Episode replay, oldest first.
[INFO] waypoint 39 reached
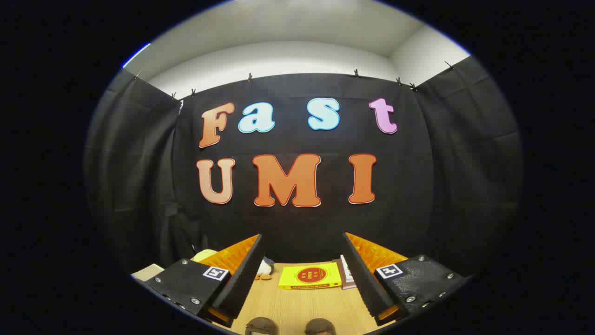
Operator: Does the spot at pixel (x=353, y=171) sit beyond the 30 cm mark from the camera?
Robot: Yes.
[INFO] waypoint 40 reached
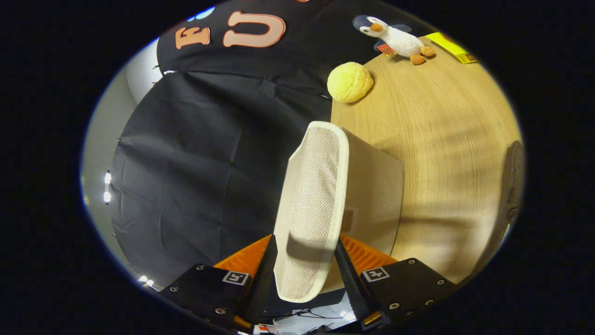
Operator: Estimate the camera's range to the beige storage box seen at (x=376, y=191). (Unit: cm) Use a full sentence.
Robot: The beige storage box seen at (x=376, y=191) has a depth from the camera of 20.2 cm.
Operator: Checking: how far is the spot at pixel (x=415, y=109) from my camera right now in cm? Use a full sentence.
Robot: The distance between the lens and the spot at pixel (x=415, y=109) is 25.1 cm.
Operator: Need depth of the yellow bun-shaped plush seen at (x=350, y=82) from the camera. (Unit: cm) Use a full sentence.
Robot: In this image, the depth of the yellow bun-shaped plush seen at (x=350, y=82) is roughly 37.0 cm.
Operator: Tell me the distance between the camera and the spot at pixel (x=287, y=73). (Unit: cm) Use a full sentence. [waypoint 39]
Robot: The estimated depth of the spot at pixel (x=287, y=73) from the camera is 94.3 cm.
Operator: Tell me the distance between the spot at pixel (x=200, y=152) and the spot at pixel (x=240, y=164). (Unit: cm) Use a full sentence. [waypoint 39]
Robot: Measured in 3D, the distance from the spot at pixel (x=200, y=152) to the spot at pixel (x=240, y=164) is 36.3 cm.
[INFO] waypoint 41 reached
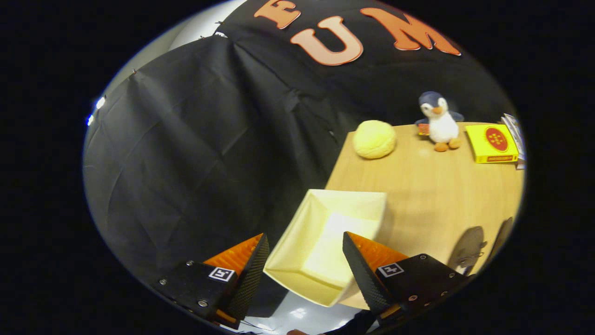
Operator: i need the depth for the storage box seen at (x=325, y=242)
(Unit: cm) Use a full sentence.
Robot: The camera sees the storage box seen at (x=325, y=242) at a depth of 42.7 cm.
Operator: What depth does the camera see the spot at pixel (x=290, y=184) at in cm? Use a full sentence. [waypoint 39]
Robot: The range from the camera to the spot at pixel (x=290, y=184) is 80.1 cm.
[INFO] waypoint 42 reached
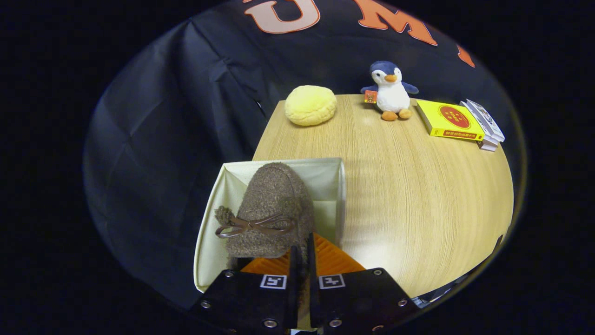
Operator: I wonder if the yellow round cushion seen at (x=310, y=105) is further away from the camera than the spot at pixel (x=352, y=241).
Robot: Yes.
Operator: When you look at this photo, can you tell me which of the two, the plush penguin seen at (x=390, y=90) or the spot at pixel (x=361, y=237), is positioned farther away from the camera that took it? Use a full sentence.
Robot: Of the plush penguin seen at (x=390, y=90) and the spot at pixel (x=361, y=237), the more distant from the viewpoint is the plush penguin seen at (x=390, y=90).
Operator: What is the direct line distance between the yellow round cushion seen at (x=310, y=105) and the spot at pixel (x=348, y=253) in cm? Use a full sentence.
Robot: A straight line from the yellow round cushion seen at (x=310, y=105) to the spot at pixel (x=348, y=253) would be 44.6 cm long.
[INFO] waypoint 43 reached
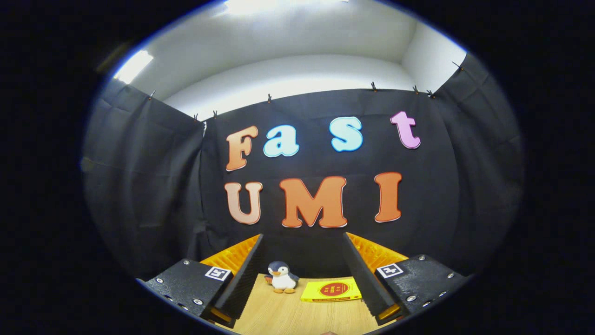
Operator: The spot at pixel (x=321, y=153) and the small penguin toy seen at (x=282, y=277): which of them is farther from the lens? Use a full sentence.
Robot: Comparing the spot at pixel (x=321, y=153) with the small penguin toy seen at (x=282, y=277), the object at greater depth is the spot at pixel (x=321, y=153).
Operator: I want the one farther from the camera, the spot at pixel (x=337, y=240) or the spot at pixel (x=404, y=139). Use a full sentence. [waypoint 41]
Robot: Seen from the camera, of the spot at pixel (x=337, y=240) and the spot at pixel (x=404, y=139) the further one is the spot at pixel (x=404, y=139).
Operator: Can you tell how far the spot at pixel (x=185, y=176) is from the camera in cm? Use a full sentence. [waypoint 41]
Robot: The distance between the lens and the spot at pixel (x=185, y=176) is 52.3 cm.
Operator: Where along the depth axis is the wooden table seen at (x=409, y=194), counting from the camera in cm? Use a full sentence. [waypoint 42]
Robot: The scene depth at the wooden table seen at (x=409, y=194) is 28.8 cm.
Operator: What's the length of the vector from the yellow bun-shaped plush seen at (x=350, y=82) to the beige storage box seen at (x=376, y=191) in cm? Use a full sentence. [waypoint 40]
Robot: The straight-line distance between the yellow bun-shaped plush seen at (x=350, y=82) and the beige storage box seen at (x=376, y=191) is 38.6 cm.
